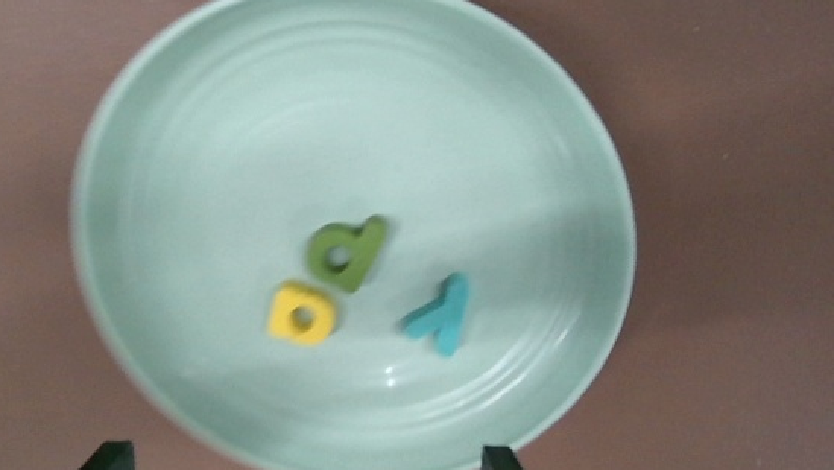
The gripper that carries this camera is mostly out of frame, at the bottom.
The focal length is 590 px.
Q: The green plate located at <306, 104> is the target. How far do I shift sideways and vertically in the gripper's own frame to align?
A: left by 0.5 cm, up by 10.3 cm
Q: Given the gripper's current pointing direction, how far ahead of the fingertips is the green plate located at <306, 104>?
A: 5.6 cm
